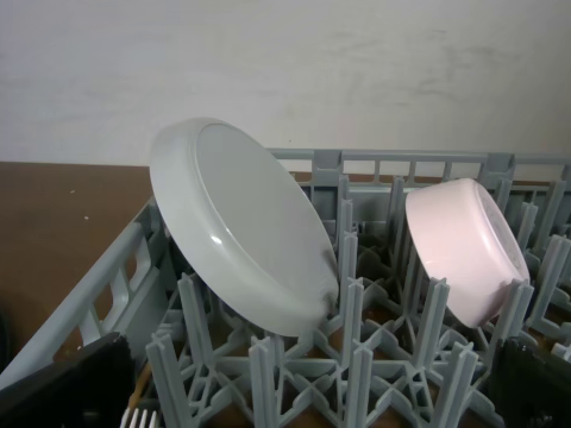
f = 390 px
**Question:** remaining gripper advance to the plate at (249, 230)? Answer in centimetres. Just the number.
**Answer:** 13.9

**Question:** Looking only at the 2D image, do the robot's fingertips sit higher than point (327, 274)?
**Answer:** no

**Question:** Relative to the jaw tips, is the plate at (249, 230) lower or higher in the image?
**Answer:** higher

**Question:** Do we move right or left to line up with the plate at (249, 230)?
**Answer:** left

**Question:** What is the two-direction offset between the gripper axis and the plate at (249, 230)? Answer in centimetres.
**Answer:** left 4.1; down 3.7

